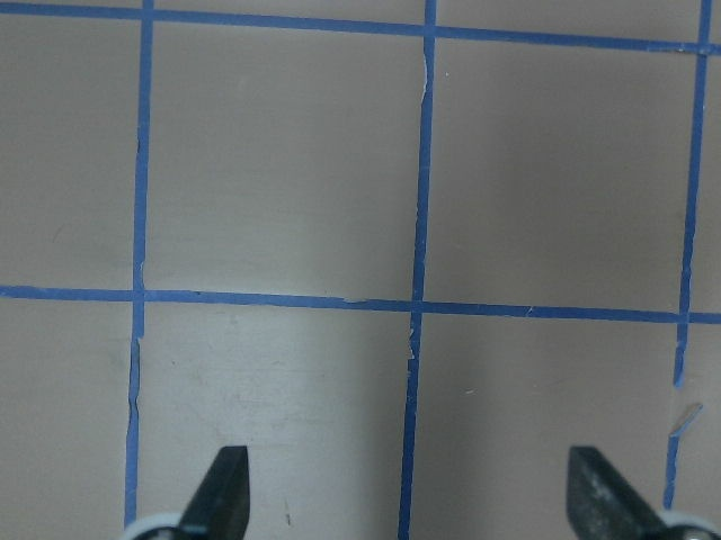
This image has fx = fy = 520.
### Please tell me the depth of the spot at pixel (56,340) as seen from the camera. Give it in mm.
Roughly 450 millimeters.

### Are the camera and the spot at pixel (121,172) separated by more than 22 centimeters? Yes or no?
Yes

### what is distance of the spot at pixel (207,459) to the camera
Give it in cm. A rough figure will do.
Close to 46 centimeters.

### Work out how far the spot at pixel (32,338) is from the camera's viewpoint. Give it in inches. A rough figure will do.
18 inches.

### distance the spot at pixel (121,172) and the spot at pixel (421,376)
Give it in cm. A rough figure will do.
Approximately 32 centimeters.

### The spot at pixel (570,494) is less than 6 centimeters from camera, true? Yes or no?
No

